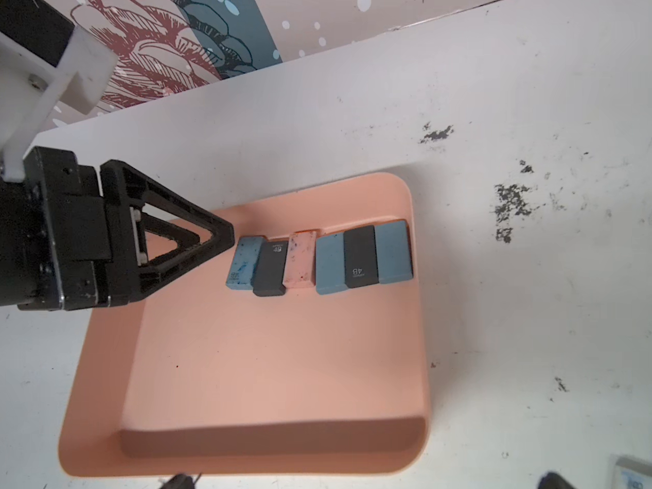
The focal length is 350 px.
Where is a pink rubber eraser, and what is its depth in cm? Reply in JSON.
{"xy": [298, 275], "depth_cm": 27.7}
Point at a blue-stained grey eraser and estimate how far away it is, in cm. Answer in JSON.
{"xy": [390, 232], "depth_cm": 26.8}
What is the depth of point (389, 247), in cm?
26.4
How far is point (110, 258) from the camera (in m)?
0.168
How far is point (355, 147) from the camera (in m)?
0.322
